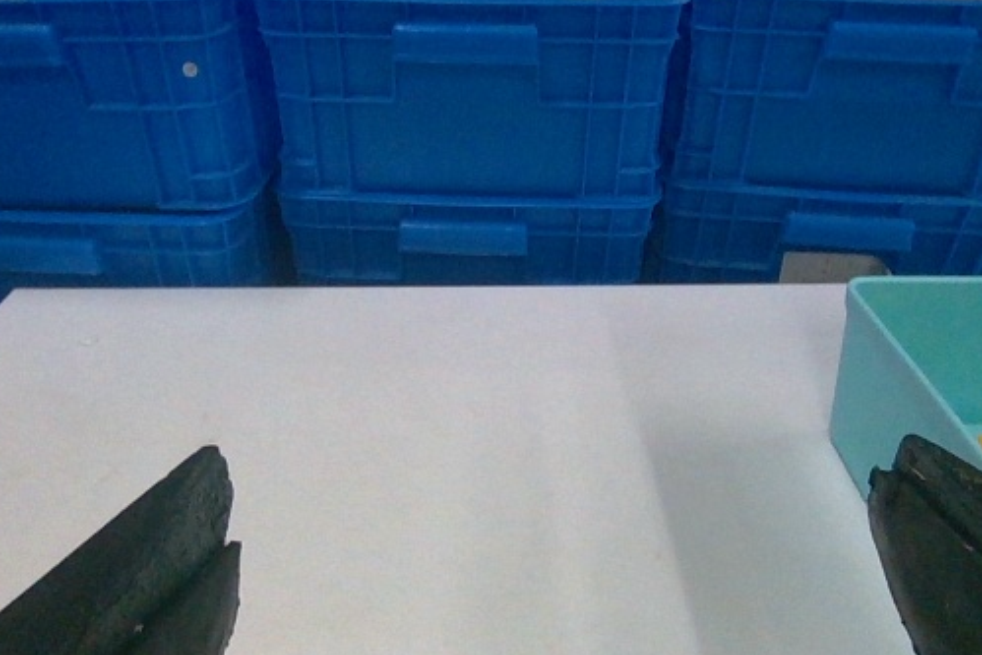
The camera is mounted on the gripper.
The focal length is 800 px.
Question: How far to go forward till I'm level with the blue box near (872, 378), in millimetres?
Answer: About 243 mm.

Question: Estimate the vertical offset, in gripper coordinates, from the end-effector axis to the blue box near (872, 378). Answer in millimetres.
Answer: Down: 179 mm.

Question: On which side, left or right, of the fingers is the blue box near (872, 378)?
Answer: Right.

